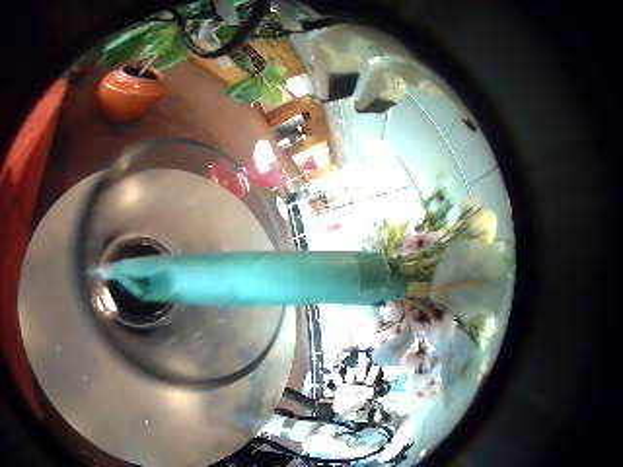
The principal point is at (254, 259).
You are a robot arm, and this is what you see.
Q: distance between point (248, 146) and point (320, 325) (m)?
4.01 metres
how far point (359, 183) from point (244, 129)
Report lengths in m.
3.69 metres
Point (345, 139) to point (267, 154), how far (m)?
4.92 metres
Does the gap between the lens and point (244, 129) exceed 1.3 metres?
yes
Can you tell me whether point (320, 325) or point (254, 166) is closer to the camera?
point (254, 166)
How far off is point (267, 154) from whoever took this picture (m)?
1.07 metres
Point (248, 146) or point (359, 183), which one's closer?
point (248, 146)
